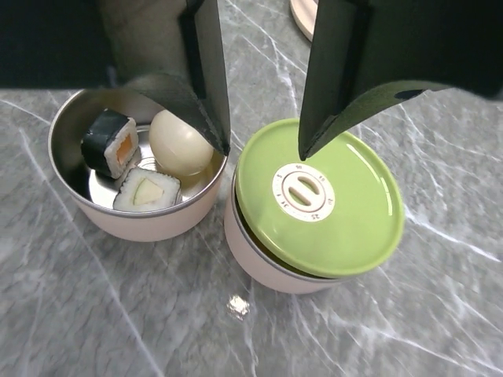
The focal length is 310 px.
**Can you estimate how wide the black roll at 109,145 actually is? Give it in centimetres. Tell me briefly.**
Maybe 4.0 centimeters.

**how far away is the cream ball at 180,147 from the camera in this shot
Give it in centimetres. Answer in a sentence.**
That's 23.3 centimeters.

